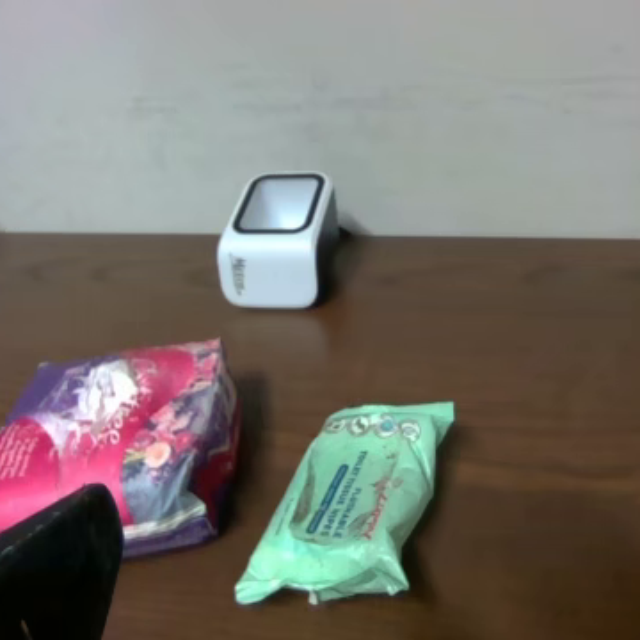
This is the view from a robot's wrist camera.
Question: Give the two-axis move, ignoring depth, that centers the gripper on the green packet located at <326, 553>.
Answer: Left: 0.032 m; down: 0.128 m

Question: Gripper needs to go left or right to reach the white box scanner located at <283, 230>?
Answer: Left

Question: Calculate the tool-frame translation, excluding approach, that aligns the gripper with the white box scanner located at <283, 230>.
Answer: Left: 0.099 m; down: 0.062 m

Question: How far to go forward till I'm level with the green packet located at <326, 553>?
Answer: 0.115 m

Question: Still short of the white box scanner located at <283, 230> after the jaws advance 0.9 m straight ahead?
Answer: No

